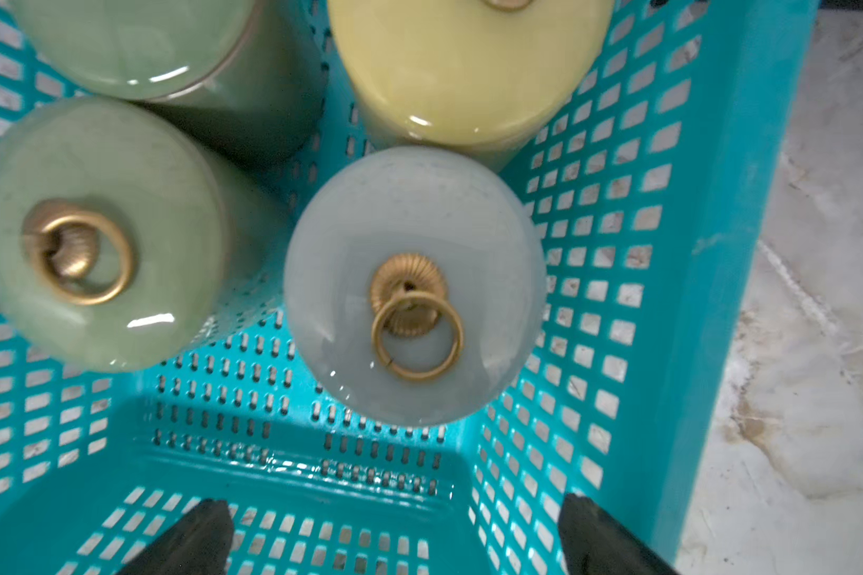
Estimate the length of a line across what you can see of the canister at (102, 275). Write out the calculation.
Actual size ≈ 7.7 cm
Edges: (51, 355), (192, 140)
Size in pixels = sqrt((192 - 51)^2 + (355 - 140)^2) = 257 px
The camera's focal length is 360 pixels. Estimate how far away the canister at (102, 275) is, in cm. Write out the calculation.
Depth = focal length * actual size / size in pixels = 360 * 7.7 / 257 = 10.8 cm
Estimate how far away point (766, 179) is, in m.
0.082
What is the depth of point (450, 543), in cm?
18.6
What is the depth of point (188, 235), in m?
0.103
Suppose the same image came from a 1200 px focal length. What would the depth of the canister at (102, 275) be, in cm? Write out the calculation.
Depth = focal length * actual size / size in pixels = 1200 * 7.7 / 257 = 36.0 cm
